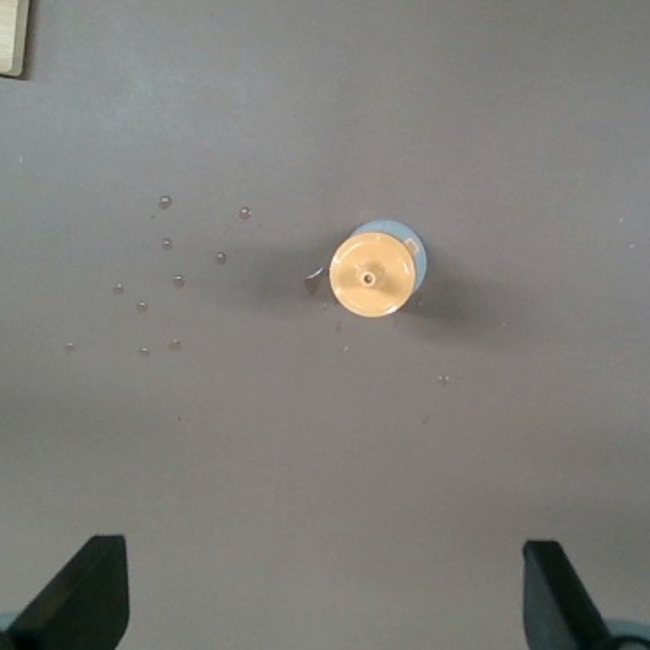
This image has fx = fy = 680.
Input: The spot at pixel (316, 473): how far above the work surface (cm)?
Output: approx. 0.0 cm
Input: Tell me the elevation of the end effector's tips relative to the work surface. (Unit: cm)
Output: approx. 42.2 cm
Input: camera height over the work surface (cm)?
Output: approx. 57.7 cm
